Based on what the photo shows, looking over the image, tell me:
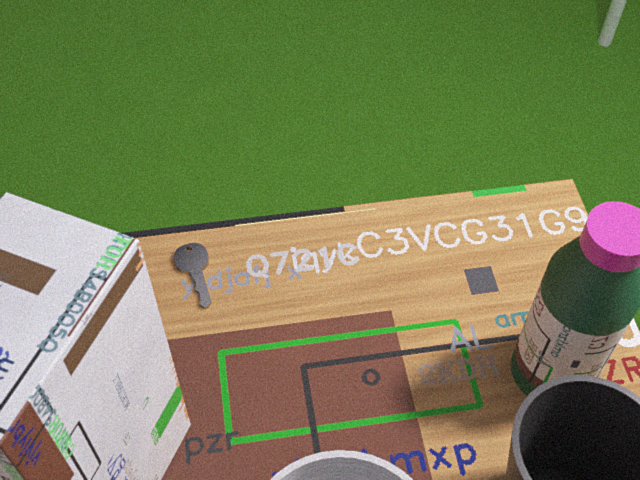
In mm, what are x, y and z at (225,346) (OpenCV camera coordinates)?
(-55, 62, 492)

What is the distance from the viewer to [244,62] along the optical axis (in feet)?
5.975

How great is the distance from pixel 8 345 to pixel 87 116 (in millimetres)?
1501

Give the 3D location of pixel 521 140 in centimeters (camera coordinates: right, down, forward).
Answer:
(40.4, -19.9, 169.2)

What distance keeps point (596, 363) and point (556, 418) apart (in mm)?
42

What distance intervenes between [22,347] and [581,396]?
25.1 centimetres

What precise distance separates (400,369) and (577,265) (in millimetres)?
134

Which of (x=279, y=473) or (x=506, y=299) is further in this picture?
(x=506, y=299)

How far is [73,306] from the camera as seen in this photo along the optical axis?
1.002 ft

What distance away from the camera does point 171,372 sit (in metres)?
0.407

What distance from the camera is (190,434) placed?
0.460 metres

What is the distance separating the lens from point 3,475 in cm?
31.0

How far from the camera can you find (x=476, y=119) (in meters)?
1.726

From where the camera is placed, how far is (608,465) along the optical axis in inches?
16.34

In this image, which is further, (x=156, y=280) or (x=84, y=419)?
(x=156, y=280)

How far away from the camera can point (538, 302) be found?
1.395ft

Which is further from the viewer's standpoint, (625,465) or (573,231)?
(573,231)
